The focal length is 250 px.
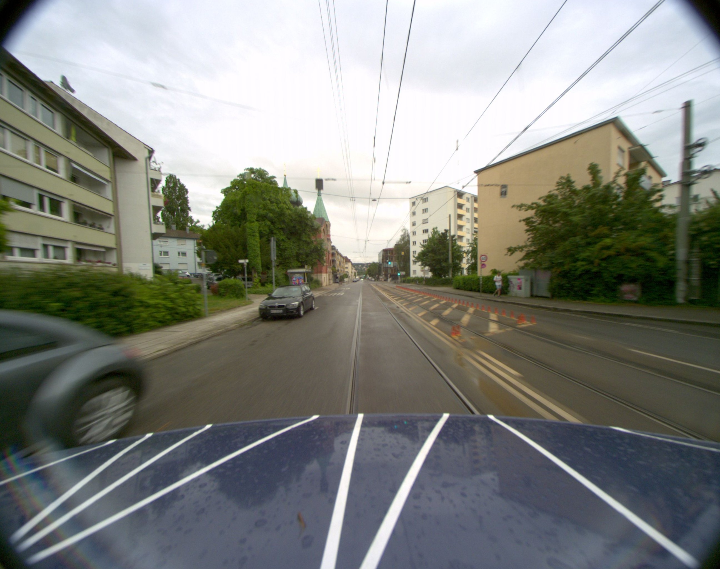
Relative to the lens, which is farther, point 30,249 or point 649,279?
point 30,249

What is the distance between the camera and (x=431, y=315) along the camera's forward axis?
10905mm

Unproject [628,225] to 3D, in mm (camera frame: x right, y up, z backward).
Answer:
(16142, 3735, -15289)

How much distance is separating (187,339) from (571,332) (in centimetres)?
1157

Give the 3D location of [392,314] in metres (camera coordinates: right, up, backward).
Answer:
(1.38, -1.22, -11.39)

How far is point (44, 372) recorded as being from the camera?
218cm

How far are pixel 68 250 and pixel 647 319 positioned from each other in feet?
103

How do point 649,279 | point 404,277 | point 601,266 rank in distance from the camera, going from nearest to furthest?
point 649,279 < point 601,266 < point 404,277

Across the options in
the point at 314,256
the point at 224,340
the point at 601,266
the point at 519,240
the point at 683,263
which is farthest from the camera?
the point at 314,256

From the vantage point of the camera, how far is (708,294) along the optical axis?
1136cm

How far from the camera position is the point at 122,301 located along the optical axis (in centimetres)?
739

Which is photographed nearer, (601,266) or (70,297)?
(70,297)

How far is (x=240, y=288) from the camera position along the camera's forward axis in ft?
63.9

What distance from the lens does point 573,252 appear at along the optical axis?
47.4 feet

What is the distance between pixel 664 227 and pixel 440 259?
89.7ft

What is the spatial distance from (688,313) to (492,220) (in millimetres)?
16780

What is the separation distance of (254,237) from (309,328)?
66.6ft

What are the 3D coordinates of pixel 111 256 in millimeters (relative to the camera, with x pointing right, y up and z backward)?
(-21034, 2571, -21302)

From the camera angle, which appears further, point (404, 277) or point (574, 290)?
point (404, 277)

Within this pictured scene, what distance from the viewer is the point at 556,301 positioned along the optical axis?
1537 centimetres

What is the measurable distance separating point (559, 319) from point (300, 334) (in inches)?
391

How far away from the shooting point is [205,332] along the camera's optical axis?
28.0ft

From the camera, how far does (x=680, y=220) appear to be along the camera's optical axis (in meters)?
11.6
